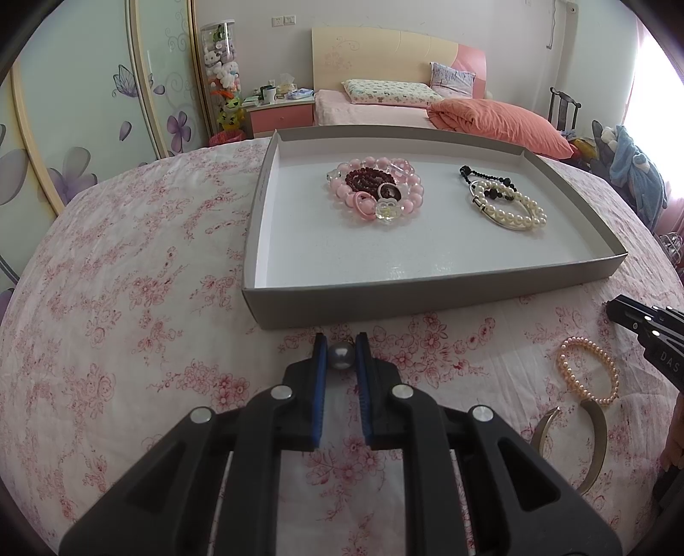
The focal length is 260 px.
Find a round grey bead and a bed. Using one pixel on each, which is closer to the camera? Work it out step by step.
Round grey bead: at (340, 355), depth ≈ 11.8 cm
Bed: at (384, 111), depth ≈ 130.1 cm
Comparison: 11.8 < 130.1
Closer to the camera: round grey bead
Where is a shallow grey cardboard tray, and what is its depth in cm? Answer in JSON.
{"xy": [427, 294], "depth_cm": 12.3}
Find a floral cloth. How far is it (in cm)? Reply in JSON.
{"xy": [128, 299], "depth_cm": 14.3}
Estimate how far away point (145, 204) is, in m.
0.220
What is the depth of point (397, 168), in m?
0.218
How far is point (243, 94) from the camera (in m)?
1.568
